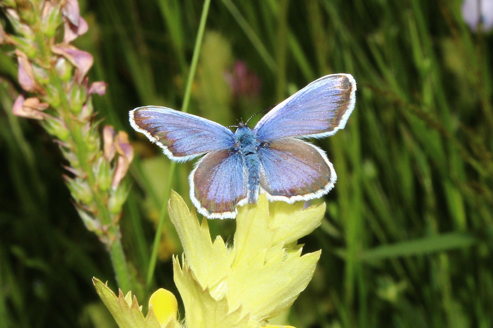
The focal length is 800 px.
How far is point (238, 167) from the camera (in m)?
0.106
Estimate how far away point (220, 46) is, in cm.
16.1
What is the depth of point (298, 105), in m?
0.105
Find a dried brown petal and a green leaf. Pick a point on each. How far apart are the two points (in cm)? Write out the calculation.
Dried brown petal: at (122, 158), depth ≈ 10.2 cm
Green leaf: at (420, 246), depth ≈ 13.3 cm
Gap in the image plane ≈ 4.7 cm
Depth gap = 13.3 - 10.2 = 3.1 cm
Distance = √(gap in the image plane² + depth gap²) = √(4.7² + 3.1²) = 5.6 cm
